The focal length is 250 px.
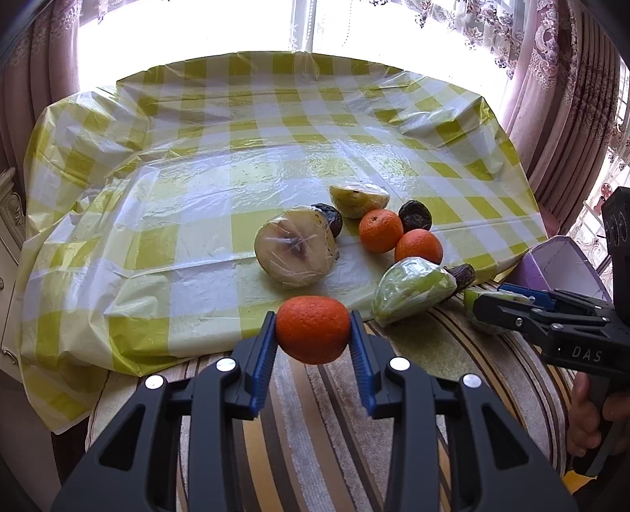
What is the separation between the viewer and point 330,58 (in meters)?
0.51

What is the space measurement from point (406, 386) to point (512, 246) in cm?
32.8

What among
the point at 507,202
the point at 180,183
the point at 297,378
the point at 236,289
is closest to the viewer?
the point at 297,378

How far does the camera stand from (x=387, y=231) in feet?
0.66

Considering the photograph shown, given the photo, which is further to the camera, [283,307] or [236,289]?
[236,289]

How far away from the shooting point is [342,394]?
12.2cm

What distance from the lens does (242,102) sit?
1.548 feet

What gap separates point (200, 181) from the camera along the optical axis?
0.944 ft

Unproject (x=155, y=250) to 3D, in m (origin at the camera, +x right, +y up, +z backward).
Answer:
(-0.155, 0.006, -0.203)

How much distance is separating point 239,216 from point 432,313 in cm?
20.6

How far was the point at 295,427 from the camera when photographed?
0.10m

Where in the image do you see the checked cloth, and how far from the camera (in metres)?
(196, 219), 0.237 metres

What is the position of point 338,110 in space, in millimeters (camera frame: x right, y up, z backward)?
(57, 347, -512)

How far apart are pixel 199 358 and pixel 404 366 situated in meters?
0.14

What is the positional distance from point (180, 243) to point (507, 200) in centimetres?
53.7

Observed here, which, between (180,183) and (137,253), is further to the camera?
(180,183)

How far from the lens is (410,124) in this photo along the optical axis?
1.597 feet

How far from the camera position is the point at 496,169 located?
1.296 ft
